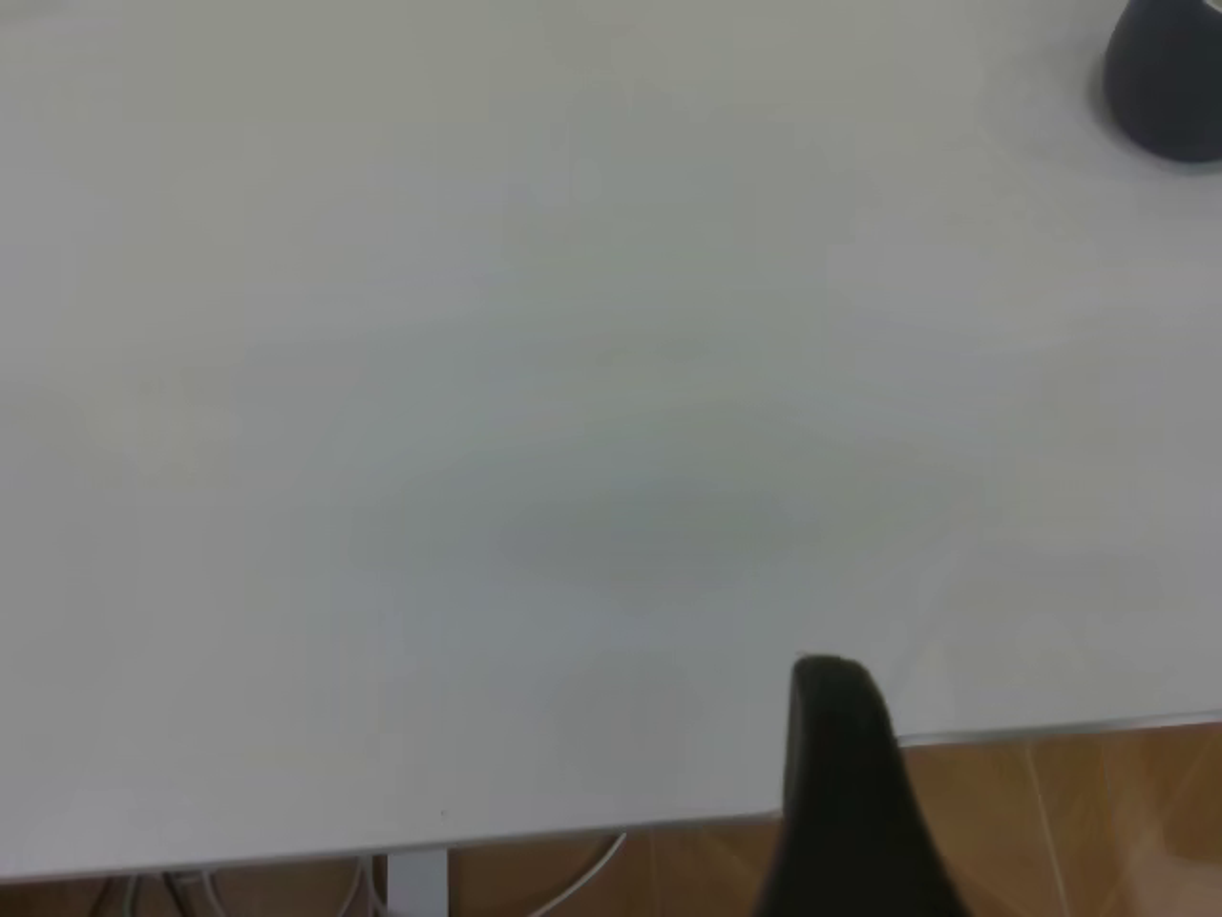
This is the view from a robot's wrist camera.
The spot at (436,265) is 0.0 in above the work surface.
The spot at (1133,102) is 0.7 in above the work surface.
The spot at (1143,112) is 0.7 in above the work surface.
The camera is 17.7 in above the work surface.
